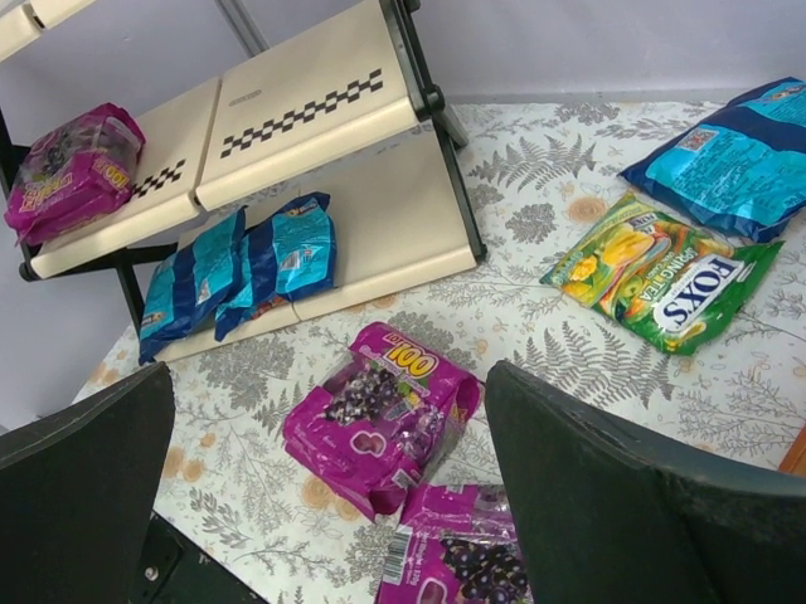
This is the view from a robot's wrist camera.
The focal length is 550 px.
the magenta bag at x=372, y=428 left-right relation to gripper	right
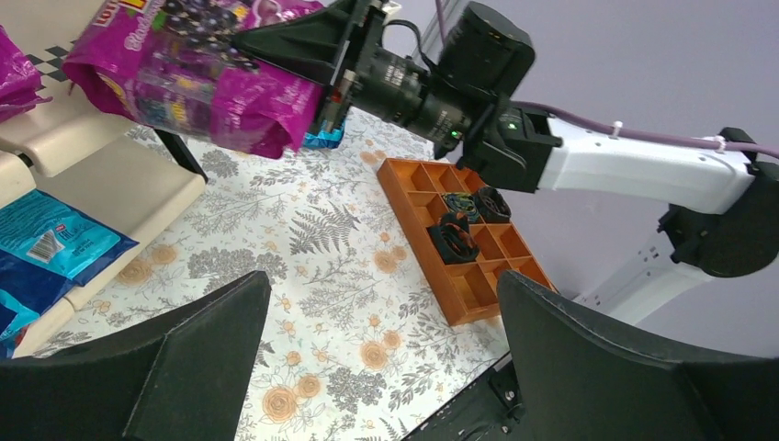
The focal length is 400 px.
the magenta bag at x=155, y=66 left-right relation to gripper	left
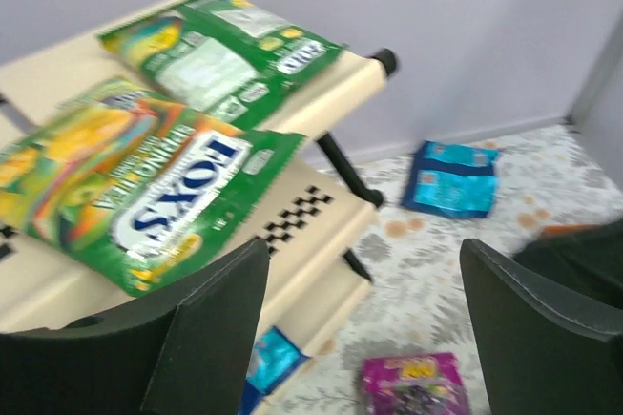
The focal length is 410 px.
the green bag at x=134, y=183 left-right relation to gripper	left
